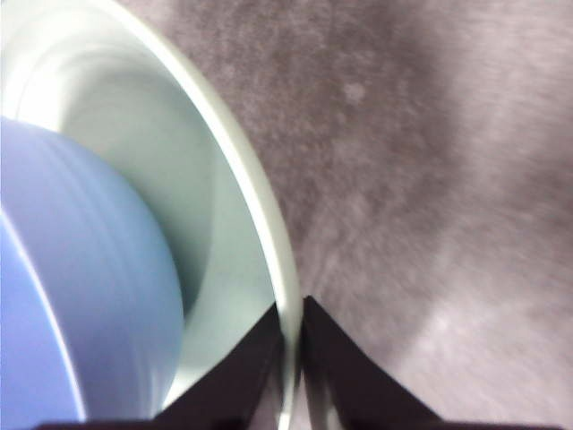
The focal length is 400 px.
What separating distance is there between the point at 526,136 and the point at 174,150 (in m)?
0.11

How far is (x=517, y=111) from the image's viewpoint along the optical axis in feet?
0.40

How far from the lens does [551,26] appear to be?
0.12m

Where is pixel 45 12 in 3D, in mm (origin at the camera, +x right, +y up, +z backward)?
(-71, 57, -115)

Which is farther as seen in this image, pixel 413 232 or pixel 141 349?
pixel 413 232

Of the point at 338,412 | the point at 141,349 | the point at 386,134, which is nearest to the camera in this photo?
the point at 338,412

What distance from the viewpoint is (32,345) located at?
111 millimetres

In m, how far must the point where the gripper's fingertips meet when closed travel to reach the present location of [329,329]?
0.03

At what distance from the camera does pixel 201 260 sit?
0.13 metres

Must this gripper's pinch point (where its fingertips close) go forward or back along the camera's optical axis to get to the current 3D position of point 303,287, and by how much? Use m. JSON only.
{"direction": "forward", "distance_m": 0.046}

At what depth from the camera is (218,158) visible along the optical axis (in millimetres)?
116

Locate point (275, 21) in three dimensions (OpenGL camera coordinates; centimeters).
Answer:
(-0.8, 7.9, -16.6)

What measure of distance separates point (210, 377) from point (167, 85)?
0.08m

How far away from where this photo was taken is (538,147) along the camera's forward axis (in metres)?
0.12

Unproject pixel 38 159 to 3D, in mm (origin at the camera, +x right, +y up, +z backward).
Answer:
(-61, 13, -97)

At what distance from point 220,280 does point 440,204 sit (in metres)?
0.08

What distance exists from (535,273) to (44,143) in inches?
5.58

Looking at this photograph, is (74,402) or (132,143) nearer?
(74,402)

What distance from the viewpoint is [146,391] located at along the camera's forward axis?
104 millimetres

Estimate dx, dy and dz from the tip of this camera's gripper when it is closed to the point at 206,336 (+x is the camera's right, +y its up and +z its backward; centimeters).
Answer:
(-3.0, -1.1, -1.0)

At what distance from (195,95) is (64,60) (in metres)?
0.07

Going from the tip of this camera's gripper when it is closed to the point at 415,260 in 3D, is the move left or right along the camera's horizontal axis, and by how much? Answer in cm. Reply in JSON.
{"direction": "right", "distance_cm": 4.2}

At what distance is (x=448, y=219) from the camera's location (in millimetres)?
135

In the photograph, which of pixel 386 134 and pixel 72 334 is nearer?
pixel 72 334

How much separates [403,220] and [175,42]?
0.14 meters

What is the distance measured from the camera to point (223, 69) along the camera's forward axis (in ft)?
0.61

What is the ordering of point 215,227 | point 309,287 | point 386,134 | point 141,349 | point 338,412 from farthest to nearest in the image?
point 309,287 → point 386,134 → point 215,227 → point 141,349 → point 338,412
